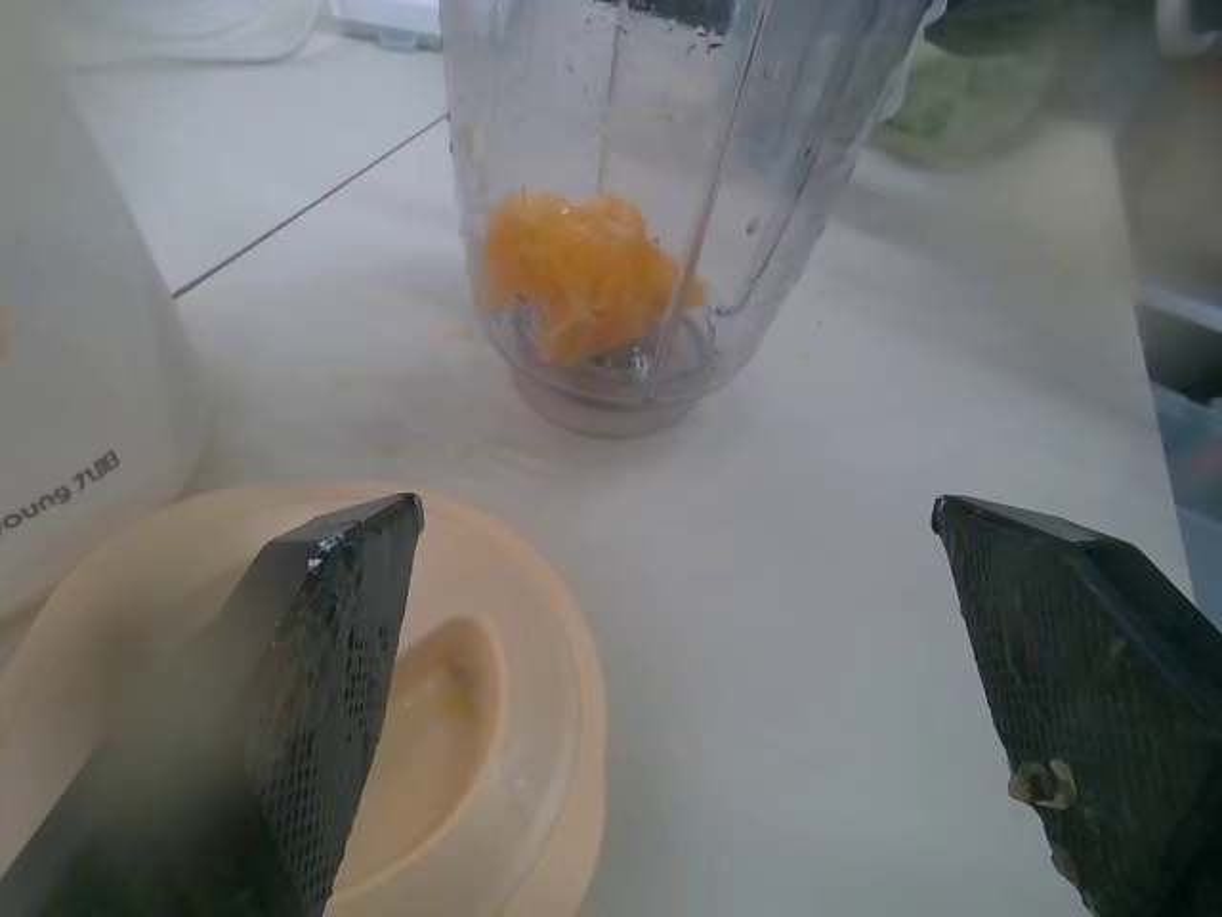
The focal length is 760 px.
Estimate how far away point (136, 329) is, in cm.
17.7
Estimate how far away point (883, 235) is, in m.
0.382
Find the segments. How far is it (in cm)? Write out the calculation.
Position in the image: (583, 274)
Edges: (508, 198), (642, 337)
Size in the image = sqrt((642 - 508)**2 + (337 - 198)**2) = 193 px
Actual size ~ 5.2 cm
Distance = focal length * actual size / size in the image = 760 * 5.2 / 193 = 20.5 cm
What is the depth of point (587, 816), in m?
0.146
